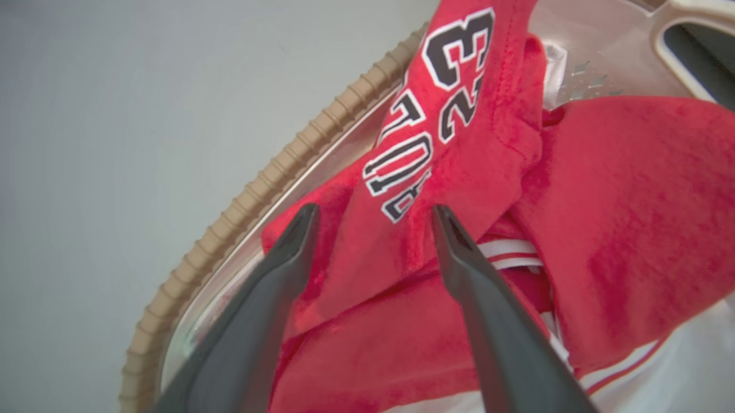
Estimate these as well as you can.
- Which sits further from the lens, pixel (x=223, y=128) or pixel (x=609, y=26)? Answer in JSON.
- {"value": "pixel (x=223, y=128)"}
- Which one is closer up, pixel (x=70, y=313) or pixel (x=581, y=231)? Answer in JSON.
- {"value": "pixel (x=581, y=231)"}
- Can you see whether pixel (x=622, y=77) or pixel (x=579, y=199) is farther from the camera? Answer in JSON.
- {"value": "pixel (x=622, y=77)"}
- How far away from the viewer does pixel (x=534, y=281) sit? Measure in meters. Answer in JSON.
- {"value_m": 0.133}
